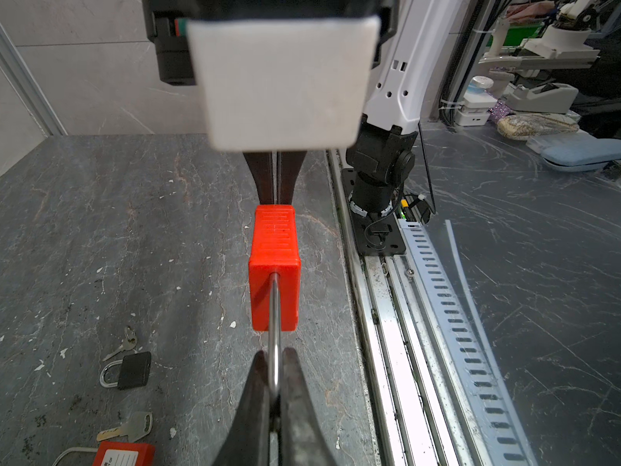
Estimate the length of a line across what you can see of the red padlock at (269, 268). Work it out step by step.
Physical size ≈ 2.0 cm
Opposite edges: (248, 268), (300, 268)
Apparent size = 300 - 248 = 52 px
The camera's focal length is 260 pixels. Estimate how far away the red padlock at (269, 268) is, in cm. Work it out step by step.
Distance from the camera = focal length · physical size / apparent size = 260 · 2.0 / 52 = 10.0 cm
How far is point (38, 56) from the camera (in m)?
0.61
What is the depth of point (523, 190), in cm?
47.5
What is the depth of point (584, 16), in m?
0.81
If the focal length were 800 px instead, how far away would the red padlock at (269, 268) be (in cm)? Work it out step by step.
Distance from the camera = focal length · physical size / apparent size = 800 · 2.0 / 52 = 30.8 cm
